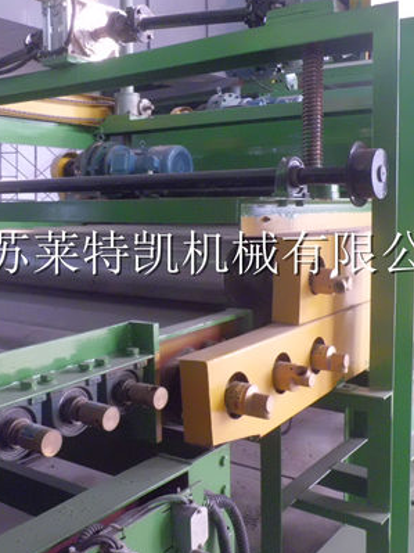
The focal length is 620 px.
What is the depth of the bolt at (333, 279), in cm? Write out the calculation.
Endpoints: (309, 281), (352, 281)
Real span ≈ 13.0 cm
Span in the image = 352 − 309 = 43 px
Depth = focal length × real span ÷ span in the image = 620 × 13.0 ÷ 43 = 187.4 cm
